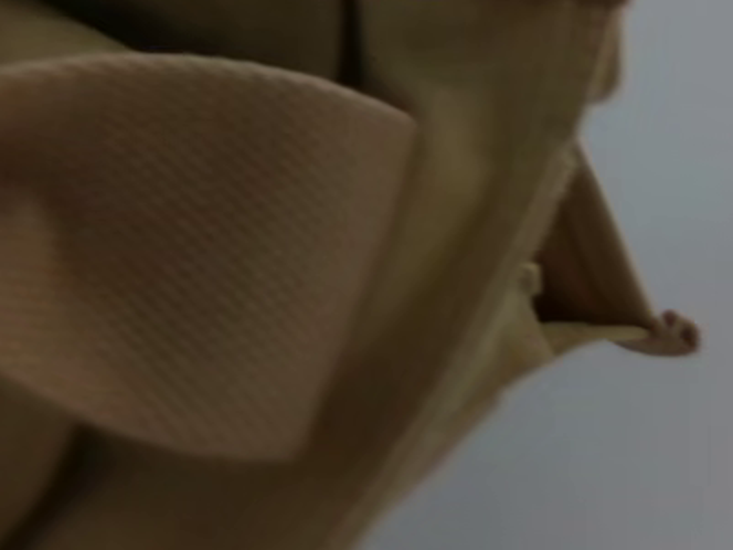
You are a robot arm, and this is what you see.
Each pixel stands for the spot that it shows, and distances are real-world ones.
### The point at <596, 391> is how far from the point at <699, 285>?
3 inches

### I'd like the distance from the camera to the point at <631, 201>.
The point at <631, 201> sits about 23 inches away.

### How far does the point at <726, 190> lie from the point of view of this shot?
I'd say 23 inches.

